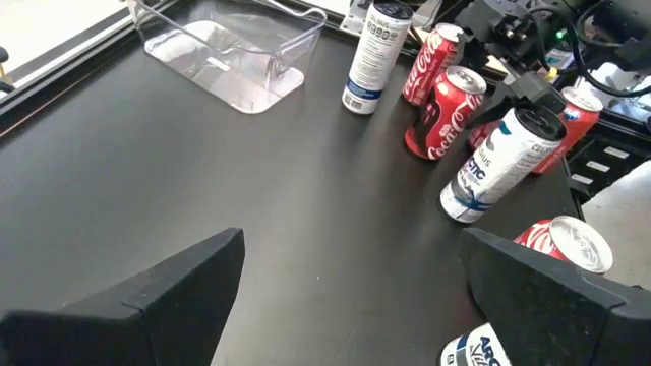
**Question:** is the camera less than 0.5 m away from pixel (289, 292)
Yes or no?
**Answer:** yes

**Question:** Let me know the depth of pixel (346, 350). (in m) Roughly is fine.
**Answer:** around 0.30 m

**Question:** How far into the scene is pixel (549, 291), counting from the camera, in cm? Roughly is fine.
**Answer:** around 7 cm

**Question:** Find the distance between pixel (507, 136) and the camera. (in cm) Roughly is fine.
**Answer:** around 33 cm

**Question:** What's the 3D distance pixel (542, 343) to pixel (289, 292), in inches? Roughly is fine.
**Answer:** around 11 in

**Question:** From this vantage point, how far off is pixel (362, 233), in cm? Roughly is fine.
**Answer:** around 39 cm

